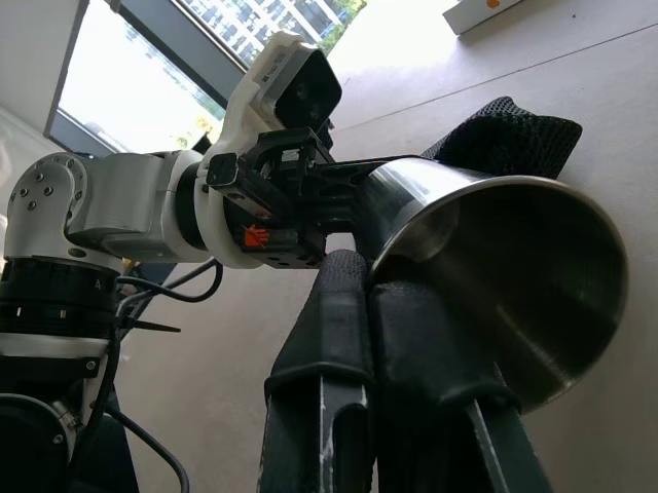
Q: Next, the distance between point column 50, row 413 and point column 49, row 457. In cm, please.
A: Roughly 2.0 cm.
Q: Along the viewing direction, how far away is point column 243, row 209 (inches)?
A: Maybe 7.0 in.
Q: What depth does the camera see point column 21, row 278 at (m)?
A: It's about 0.210 m away.
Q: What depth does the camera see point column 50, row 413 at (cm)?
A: Somewhere near 20.0 cm.
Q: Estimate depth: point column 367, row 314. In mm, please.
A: The depth is 69 mm.
